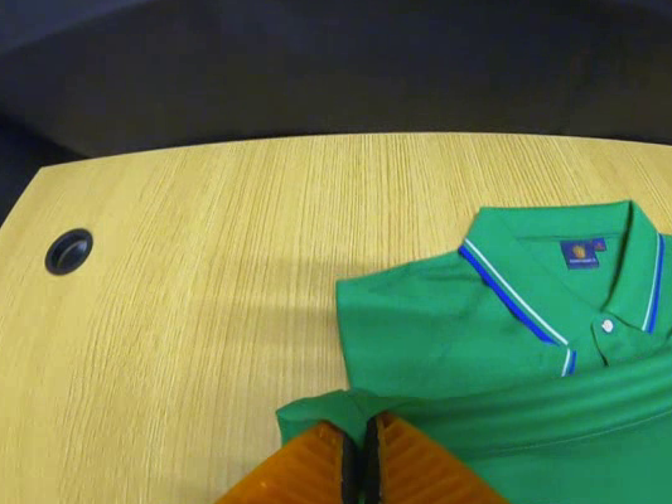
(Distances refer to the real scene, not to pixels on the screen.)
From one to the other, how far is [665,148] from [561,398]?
1.191ft

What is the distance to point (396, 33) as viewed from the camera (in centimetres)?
26.8

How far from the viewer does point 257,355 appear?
0.252m

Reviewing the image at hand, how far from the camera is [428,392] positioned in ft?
0.717

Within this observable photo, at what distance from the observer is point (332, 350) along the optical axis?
24.8 cm

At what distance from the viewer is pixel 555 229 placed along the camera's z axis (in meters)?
0.274

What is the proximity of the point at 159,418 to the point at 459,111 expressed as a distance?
0.370 metres

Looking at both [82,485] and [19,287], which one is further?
[19,287]

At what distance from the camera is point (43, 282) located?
30.5 cm

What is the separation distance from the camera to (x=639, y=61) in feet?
0.794

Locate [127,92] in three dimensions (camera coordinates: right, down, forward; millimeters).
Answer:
(-200, -170, 319)

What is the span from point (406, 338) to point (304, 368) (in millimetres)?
67

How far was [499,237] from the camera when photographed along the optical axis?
0.269m

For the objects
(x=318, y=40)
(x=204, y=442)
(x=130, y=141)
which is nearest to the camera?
(x=204, y=442)

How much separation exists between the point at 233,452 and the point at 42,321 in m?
0.218

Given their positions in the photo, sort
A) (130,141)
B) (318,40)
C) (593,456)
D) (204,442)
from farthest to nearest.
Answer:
(130,141)
(318,40)
(204,442)
(593,456)

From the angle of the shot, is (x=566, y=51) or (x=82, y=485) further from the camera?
(x=566, y=51)

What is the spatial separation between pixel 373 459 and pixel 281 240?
0.223 meters

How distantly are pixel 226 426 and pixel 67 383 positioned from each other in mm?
141

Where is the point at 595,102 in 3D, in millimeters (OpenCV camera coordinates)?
(239, -160, 295)

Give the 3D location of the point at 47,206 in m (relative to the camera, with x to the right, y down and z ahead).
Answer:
(-0.324, -0.058, 0.364)

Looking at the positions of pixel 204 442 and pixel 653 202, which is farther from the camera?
pixel 653 202

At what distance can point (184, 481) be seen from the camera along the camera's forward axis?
0.655 feet
